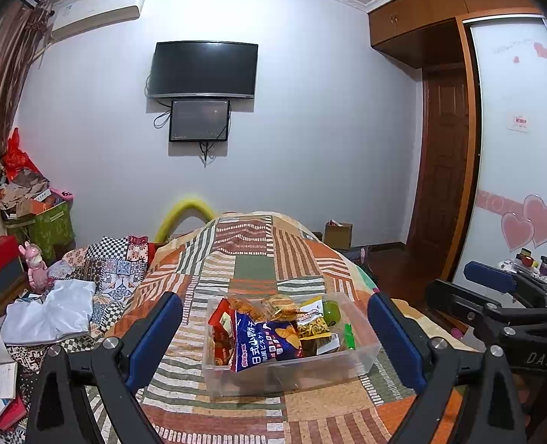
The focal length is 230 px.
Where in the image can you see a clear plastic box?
(367, 359)

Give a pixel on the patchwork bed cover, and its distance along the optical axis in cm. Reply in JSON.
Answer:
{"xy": [253, 272], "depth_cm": 60.6}

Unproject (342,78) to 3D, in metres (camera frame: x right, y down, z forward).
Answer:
(0.573, -1.205, 1.623)

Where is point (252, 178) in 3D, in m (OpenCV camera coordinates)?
(-0.151, -0.314, 1.678)

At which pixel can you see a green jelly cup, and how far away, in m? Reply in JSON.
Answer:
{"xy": [331, 311], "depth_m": 0.383}

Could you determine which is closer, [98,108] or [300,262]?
[300,262]

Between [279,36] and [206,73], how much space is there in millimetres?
666

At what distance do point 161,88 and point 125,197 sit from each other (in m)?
0.80

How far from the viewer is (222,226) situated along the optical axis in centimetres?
79.7

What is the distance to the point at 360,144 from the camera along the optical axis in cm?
184.7

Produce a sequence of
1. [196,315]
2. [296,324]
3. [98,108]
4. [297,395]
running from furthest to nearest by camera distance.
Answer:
[98,108] → [196,315] → [296,324] → [297,395]

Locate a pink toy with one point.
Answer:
[36, 265]

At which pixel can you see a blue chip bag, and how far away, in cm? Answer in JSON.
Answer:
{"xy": [264, 344], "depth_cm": 24.9}

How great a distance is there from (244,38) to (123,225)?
1654mm

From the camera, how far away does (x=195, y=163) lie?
152.6 cm

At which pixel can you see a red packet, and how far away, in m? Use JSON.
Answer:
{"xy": [217, 317], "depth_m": 0.287}

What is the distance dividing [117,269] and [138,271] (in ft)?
0.34

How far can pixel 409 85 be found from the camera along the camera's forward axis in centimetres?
181.6

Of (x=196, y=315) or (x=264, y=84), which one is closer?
(x=196, y=315)

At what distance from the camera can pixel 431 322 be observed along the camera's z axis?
416mm

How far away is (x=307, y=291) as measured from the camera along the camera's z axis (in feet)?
1.79

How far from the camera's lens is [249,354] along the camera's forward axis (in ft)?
0.78

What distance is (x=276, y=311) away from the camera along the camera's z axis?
0.31 metres
